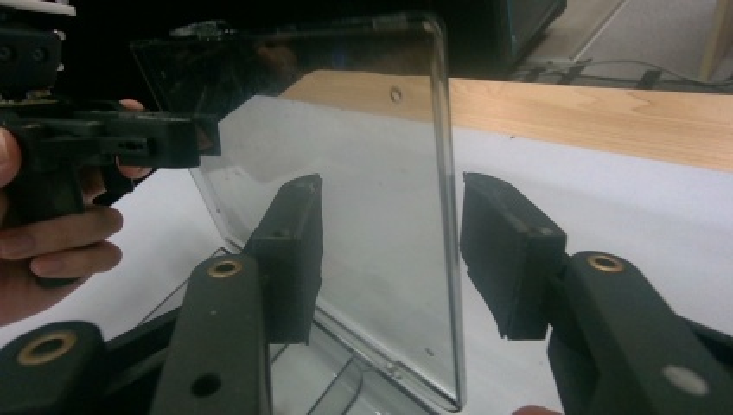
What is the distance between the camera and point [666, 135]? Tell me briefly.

26.1 cm or so.

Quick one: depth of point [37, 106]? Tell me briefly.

Looks like 20.7 cm.

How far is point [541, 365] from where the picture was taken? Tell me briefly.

It's roughly 17.1 cm from the lens.

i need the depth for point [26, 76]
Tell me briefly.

Point [26, 76] sits about 21.0 cm away.

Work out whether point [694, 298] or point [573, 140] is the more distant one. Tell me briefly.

That would be point [573, 140].

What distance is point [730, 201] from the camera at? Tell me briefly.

Close to 19.2 cm.

